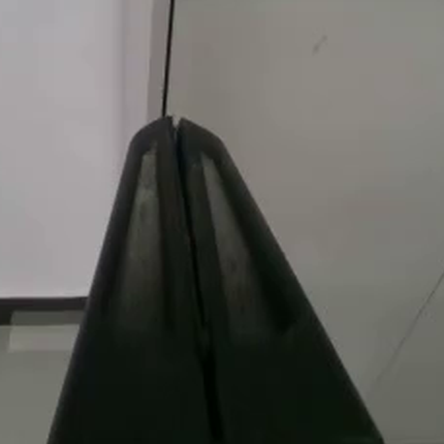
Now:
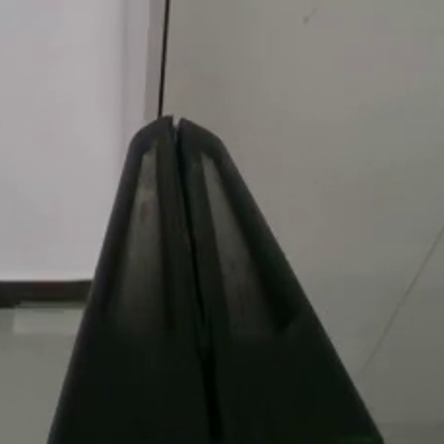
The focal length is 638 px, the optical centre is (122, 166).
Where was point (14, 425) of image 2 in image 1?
out of view
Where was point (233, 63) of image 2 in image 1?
[238, 92]
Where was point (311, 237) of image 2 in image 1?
[317, 266]
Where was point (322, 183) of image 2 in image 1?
[330, 212]
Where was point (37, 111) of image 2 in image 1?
[33, 128]
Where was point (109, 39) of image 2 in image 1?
[107, 55]
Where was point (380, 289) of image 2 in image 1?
[388, 317]
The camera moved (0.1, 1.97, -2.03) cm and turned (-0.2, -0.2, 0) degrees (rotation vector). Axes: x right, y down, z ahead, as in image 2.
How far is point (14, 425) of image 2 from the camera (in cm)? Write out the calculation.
Same point in image 1: out of view, so can't triangulate
Depth by eye ~ 94.4 cm
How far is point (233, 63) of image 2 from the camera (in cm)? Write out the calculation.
Same point in image 1: (238, 92)
Lens distortion: small
Without the rotation = (238, 92) rotated by (0.2, 0.2, 0) degrees = (240, 90)
Shift in y = 90 - 63 = 27 px
Pixels from centre = 90 - 166 = -76 px
Depth = (focal length * move down - pixels from centre * move ahead) / shift = (638 * 1.97 - (-76) * (-2.03)) / 27 = (1256.86 - 154.28) / 27 = 1102.58 / 27 = 40.8 cm
